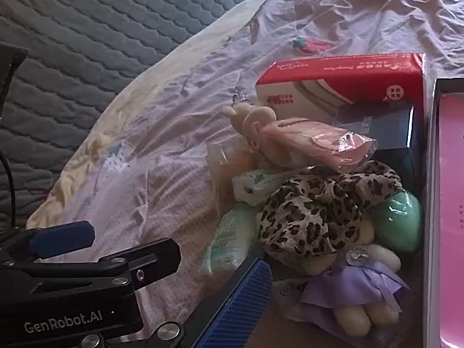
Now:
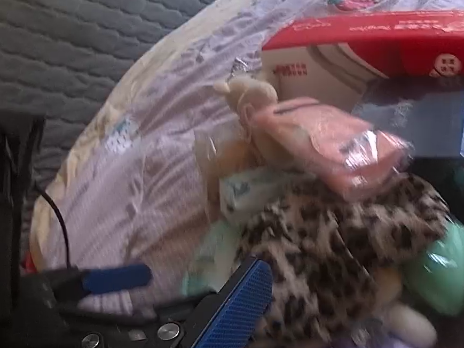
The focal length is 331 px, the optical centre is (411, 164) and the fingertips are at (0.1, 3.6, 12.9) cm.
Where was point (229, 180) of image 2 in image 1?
[244, 175]
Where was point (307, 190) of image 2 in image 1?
[310, 172]
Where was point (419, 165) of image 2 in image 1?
[380, 155]
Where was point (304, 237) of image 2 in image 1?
[313, 195]
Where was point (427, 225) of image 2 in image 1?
[390, 181]
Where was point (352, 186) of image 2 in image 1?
[342, 163]
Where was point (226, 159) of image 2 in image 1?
[235, 164]
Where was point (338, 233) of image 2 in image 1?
[338, 185]
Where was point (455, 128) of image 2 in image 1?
[402, 131]
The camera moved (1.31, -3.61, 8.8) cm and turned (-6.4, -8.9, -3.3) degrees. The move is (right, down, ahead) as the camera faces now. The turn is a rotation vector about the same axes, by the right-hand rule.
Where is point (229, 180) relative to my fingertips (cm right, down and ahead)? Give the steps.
Same point in image 1: (244, 175)
Lens distortion: significant, but it mostly cancels in the depth
Corrected for the turn = (244, 175) rotated by (6.4, 8.9, 3.3) degrees = (304, 131)
Parallax in x = 304 - 229 = 75 px
Pixels from centre = 304 - 411 = -107 px
Depth = (focal length * move right - pixels from centre * move ahead) / parallax = (331 * 1.31 - (-107) * 8.8) / 75 = (433.61 - (-941.6)) / 75 = 1375.21 / 75 = 18.3 cm
Right of the camera ≈ -11.3 cm
Down from the camera ≈ 1.0 cm
Offset = (right, down, depth) - fingertips = (-11.3, 1.0, 18.3) - (0.1, 3.6, 12.9) = (-11.4, -2.6, 5.4) cm
Between the fingers? no
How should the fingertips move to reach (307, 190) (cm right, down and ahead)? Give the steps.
Same point in image 1: (310, 172)
Lens distortion: small
Corrected for the turn = (310, 172) rotated by (6.4, 8.9, 3.3) degrees = (365, 131)
Parallax in y = 131 - 190 = -59 px
Pixels from centre = 131 - 164 = -33 px
Depth = (focal length * move down - pixels from centre * move ahead) / parallax = (331 * (-3.61) - (-33) * 8.8) / (-59) = (-1194.91 - (-290.4)) / (-59) = -904.51 / (-59) = 15.3 cm
Right of the camera ≈ -5.0 cm
Down from the camera ≈ 1.2 cm
Offset = (right, down, depth) - fingertips = (-5.0, 1.2, 15.3) - (0.1, 3.6, 12.9) = (-5.1, -2.4, 2.4) cm
Between the fingers? no
